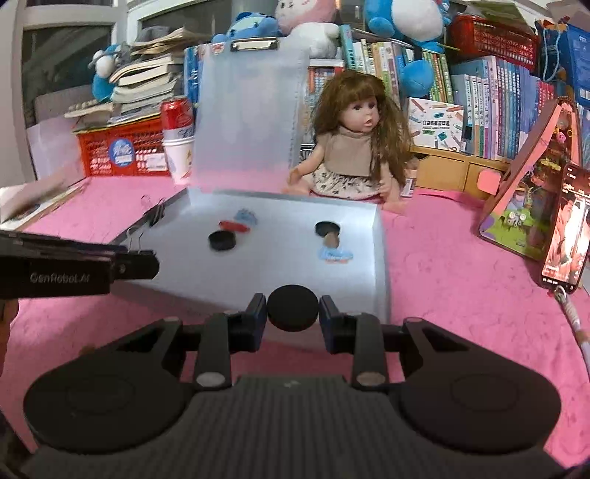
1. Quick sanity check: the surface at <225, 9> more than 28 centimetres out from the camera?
yes
